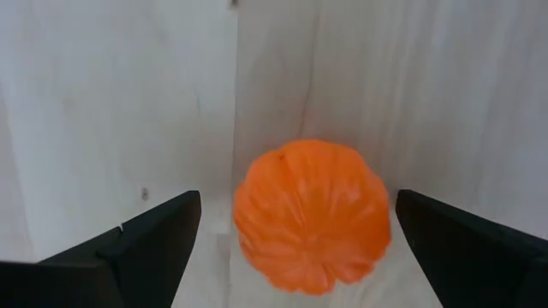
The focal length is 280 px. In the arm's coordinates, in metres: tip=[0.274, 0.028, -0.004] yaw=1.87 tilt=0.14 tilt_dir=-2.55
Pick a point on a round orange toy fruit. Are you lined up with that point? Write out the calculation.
Round orange toy fruit: pixel (312, 213)
Going straight down, the gripper lands at: (301, 205)
Offset right in the picture ≈ 0.001 m
Offset up in the picture ≈ 0.008 m (as if seen from straight overhead; perspective puts the point's pixel below the landing spot)
Picture right, in the arm's axes = (cos(yaw), sin(yaw)) = (cos(1.87), sin(1.87)) = (-0.295, 0.956)
Picture up, in the arm's axes = (-sin(yaw), cos(yaw)) = (-0.956, -0.295)
Move = offset right × picture right + offset up × picture up = 0.001 × (-0.295, 0.956) + 0.008 × (-0.956, -0.295) = (-0.008, -0.001) m
Goal = tip + move = (0.274, 0.028) + (-0.008, -0.001) = (0.266, 0.027) m
Length of the move = √((-0.008)² + (-0.001)²) = 0.008 m
Lined up (within 0.02 m)? 0.008 < 0.02, so yes
